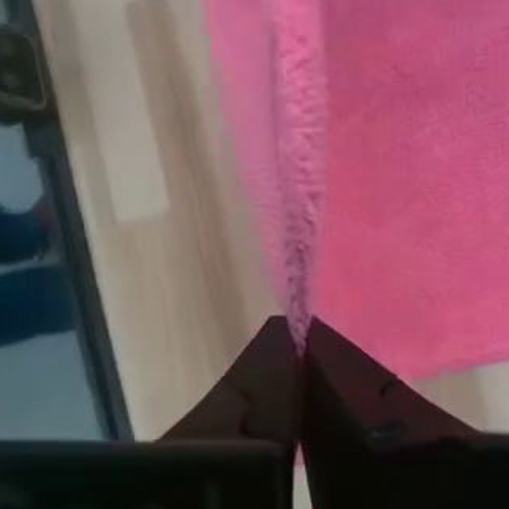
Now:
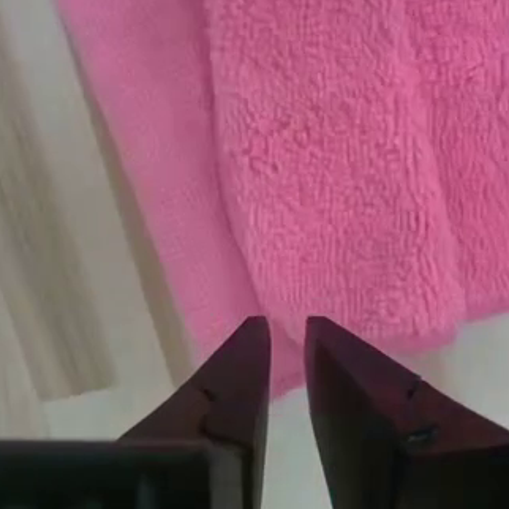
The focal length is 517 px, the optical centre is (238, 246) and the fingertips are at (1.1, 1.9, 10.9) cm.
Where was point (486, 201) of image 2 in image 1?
[494, 287]
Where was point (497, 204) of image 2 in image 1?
[502, 289]
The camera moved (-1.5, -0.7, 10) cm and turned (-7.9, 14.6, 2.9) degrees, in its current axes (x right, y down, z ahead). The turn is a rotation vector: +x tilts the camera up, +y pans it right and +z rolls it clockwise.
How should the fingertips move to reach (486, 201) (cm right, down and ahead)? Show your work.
Same point in image 1: (494, 287)
Lens distortion: small
Corrected for the turn = (494, 287) rotated by (7.9, -14.6, -2.9) degrees = (345, 206)
Parallax in x = 345 - 486 = -141 px
Pixels from centre = 345 - 238 = 107 px
Depth = (focal length × move right - pixels from centre × move ahead) / parallax = (517 × (-1.5) - 107 × 10) / (-141) = (-775.5 - 1070) / (-141) = -1845.5 / (-141) = 13.1 cm
Right of the camera = (x - centre x) × depth / focal length = (486 - 238) × 13.1 / 517 = 6.3 cm
Down from the camera = (y - centre y) × depth / focal length = (201 - 246) × 13.1 / 517 = -1.1 cm
Offset = (right, down, depth) - fingertips = (6.3, -1.1, 13.1) - (1.1, 1.9, 10.9) = (5.2, -3.0, 2.2) cm
Is that point where the fingertips would close? no
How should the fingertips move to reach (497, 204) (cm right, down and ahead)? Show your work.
Same point in image 1: (502, 289)
Lens distortion: small
Corrected for the turn = (502, 289) rotated by (7.9, -14.6, -2.9) degrees = (352, 208)
Parallax in x = 352 - 497 = -145 px
Pixels from centre = 352 - 238 = 114 px
Depth = (focal length × move right - pixels from centre × move ahead) / parallax = (517 × (-1.5) - 114 × 10) / (-145) = (-775.5 - 1140) / (-145) = -1915.5 / (-145) = 13.2 cm
Right of the camera = (x - centre x) × depth / focal length = (497 - 238) × 13.2 / 517 = 6.6 cm
Down from the camera = (y - centre y) × depth / focal length = (204 - 246) × 13.2 / 517 = -1.1 cm
Offset = (right, down, depth) - fingertips = (6.6, -1.1, 13.2) - (1.1, 1.9, 10.9) = (5.5, -3.0, 2.3) cm
Is that point where the fingertips would close? no
